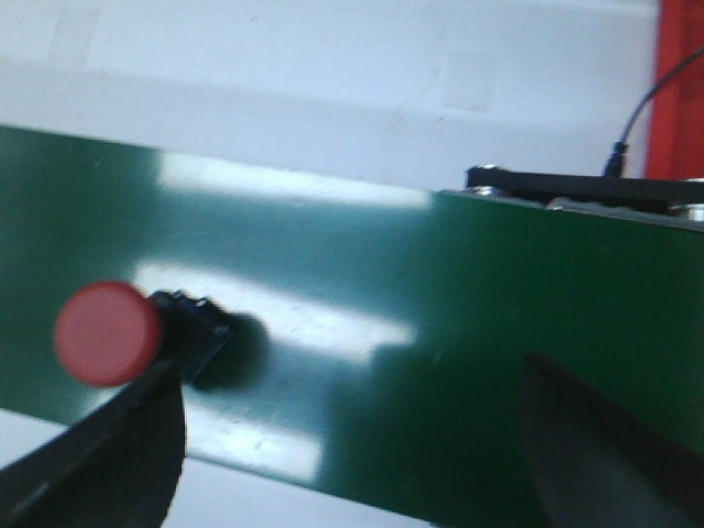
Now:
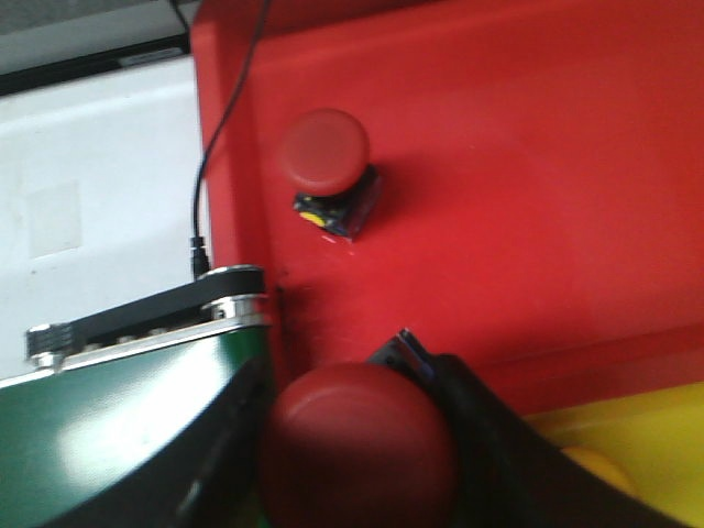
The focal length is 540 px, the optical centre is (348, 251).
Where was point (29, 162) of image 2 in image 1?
[457, 22]
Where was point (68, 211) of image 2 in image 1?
[483, 78]
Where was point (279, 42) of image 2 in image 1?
out of view
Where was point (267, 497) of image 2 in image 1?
on the gripper
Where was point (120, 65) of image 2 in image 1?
out of view
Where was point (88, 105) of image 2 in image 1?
out of view
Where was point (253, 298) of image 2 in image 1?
out of view
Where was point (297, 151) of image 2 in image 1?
out of view
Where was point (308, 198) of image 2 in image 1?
out of view
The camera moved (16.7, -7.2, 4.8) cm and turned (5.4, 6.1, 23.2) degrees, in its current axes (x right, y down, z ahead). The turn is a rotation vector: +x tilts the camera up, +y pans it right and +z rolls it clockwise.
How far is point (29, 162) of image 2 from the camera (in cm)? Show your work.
In image 1: (457, 22)
Lens distortion: small
Without the rotation = (457, 22) rotated by (-5.4, -6.1, -23.2) degrees = (313, 68)
Shift in x = 313 - 29 = 284 px
Pixels from centre = 313 - 348 = -35 px
Depth = (focal length × move right - pixels from centre × move ahead) / shift = (540 × 16.7 - (-35) × 4.8) / 284 = (9018 - (-168)) / 284 = 9186 / 284 = 32.3 cm
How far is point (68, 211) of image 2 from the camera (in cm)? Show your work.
In image 1: (483, 78)
Lens distortion: small
Without the rotation = (483, 78) rotated by (-5.4, -6.1, -23.2) degrees = (357, 107)
Shift in x = 357 - 68 = 289 px
Pixels from centre = 357 - 348 = 9 px
Depth = (focal length × move right - pixels from centre × move ahead) / shift = (540 × 16.7 - 9 × 4.8) / 289 = (9018 - 43.2) / 289 = 8974.8 / 289 = 31.1 cm
